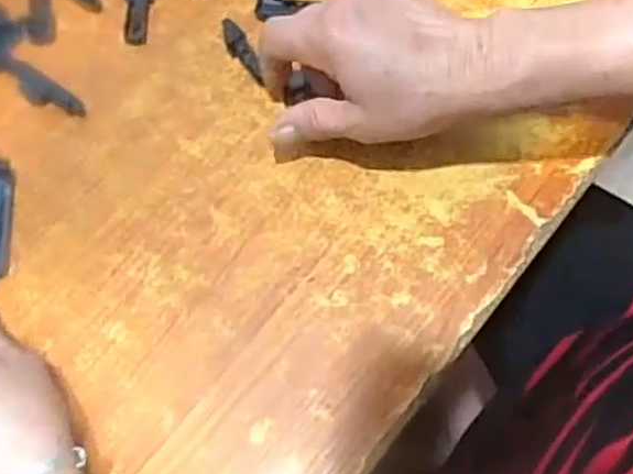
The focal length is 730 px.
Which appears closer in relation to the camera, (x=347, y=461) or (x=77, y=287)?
(x=347, y=461)

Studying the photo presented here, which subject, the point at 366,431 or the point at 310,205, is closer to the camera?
the point at 366,431

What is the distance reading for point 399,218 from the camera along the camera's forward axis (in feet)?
1.346

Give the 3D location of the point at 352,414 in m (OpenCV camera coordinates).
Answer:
(0.018, 0.089, 0.371)

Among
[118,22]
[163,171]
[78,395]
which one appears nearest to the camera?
[78,395]

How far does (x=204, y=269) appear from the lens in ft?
1.344

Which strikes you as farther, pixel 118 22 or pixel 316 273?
pixel 118 22

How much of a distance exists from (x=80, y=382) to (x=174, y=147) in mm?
145

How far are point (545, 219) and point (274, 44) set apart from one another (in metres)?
0.175

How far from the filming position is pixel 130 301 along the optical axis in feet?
1.330

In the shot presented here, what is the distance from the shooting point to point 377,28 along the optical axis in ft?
1.173

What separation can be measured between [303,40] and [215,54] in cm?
11.2

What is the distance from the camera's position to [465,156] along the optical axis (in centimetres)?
42.6

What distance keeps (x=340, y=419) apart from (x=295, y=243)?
0.100m

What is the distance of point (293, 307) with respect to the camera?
0.395 m

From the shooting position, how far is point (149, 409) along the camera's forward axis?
1.257 ft

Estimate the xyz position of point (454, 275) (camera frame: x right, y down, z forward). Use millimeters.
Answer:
(74, 21, 394)

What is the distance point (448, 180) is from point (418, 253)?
0.153ft

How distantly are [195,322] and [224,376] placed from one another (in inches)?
1.35

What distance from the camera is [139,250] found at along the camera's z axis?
41.7 centimetres

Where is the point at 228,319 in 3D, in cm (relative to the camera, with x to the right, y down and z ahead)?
(-4.7, 4.4, 39.6)

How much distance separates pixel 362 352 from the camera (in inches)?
14.95

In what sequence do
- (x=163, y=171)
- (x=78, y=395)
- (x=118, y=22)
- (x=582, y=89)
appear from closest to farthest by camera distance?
(x=582, y=89) < (x=78, y=395) < (x=163, y=171) < (x=118, y=22)
